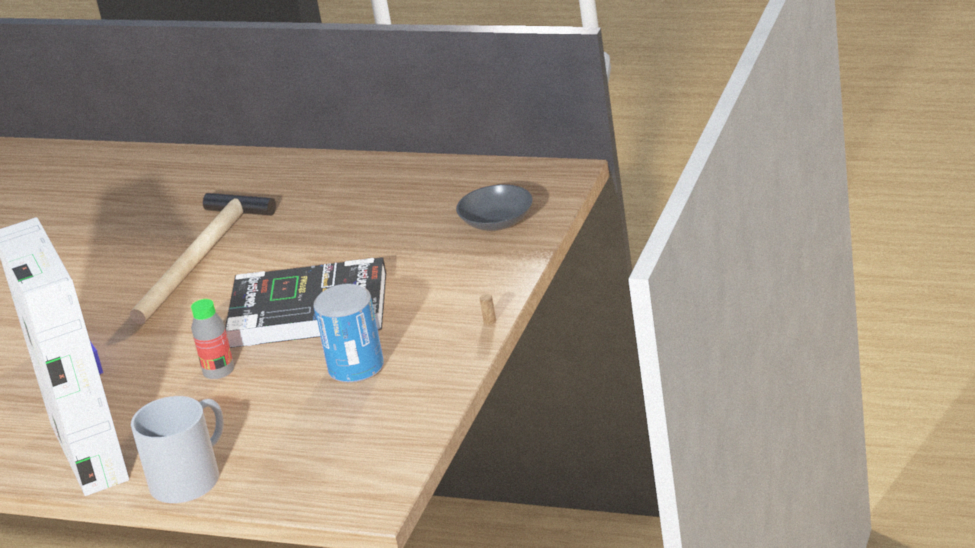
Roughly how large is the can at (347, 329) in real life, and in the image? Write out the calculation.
Real size ~ 12.7 cm
Opposite edges: (339, 285), (358, 382)
Size in pixels = sqrt((358 - 339)**2 + (382 - 285)**2) = 99 px
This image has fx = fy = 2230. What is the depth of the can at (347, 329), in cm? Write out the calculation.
Distance from the camera = focal length * real size / size in pixels = 2230 * 12.7 / 99 = 286.1 cm
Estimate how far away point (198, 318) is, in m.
2.90
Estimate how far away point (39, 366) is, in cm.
276.6
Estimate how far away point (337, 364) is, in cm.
287.8
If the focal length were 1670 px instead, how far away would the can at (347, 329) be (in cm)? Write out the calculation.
Distance from the camera = focal length * real size / size in pixels = 1670 * 12.7 / 99 = 214.2 cm
